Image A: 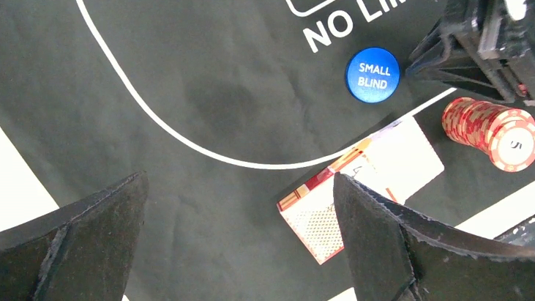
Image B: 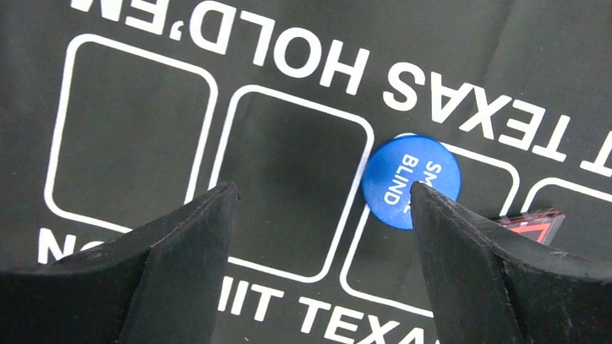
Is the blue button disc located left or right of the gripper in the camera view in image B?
Right.
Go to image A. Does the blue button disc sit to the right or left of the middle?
Right.
